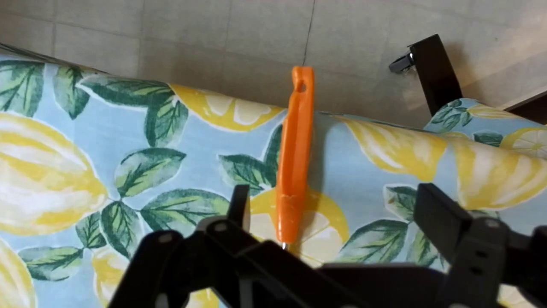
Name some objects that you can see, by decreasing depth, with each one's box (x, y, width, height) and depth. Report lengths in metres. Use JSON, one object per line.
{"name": "orange peeler", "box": [276, 66, 38, 183], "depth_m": 0.180}
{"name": "lemon print tablecloth", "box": [0, 45, 547, 263], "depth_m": 0.179}

